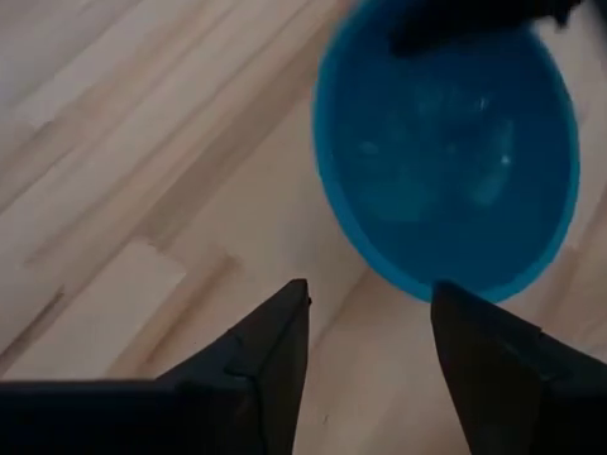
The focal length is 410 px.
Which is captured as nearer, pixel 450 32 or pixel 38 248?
pixel 450 32

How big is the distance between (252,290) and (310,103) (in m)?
0.151

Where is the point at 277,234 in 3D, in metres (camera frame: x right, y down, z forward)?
(-0.017, 0.005, 0.286)

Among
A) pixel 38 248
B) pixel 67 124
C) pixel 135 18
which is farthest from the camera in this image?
pixel 135 18

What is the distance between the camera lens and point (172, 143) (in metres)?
0.298

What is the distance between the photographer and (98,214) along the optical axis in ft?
0.911

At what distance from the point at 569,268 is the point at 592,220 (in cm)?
5.1

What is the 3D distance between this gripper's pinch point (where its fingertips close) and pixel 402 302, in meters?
0.182

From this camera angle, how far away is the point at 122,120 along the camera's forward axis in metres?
0.299

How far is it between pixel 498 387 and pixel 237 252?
225mm

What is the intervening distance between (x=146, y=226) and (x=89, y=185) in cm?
4.7

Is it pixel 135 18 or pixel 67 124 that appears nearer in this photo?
pixel 67 124

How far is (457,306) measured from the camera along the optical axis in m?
0.085

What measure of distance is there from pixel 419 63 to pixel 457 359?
0.179m

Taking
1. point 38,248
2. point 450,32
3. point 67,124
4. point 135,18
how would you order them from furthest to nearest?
point 135,18 > point 67,124 > point 38,248 > point 450,32

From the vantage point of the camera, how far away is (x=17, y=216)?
273mm

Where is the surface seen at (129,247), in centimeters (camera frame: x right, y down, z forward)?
(-11.1, 1.3, 27.3)

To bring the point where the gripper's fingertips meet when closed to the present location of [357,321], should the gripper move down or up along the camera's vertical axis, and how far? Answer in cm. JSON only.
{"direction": "down", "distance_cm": 4.3}

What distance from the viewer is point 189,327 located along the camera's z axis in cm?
26.2

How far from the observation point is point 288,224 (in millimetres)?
288

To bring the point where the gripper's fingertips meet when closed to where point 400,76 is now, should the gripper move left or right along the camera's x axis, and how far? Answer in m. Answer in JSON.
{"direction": "right", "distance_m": 0.032}

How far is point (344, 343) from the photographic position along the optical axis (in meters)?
0.268

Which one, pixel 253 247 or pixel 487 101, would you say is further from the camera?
pixel 253 247

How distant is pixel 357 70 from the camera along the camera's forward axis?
0.202 meters

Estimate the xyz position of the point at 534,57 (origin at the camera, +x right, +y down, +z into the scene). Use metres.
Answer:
(0.126, -0.093, 0.212)

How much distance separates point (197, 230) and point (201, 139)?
2.69 inches

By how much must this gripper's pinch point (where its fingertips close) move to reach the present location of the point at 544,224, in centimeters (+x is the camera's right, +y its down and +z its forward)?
(10.9, -2.2, 10.0)
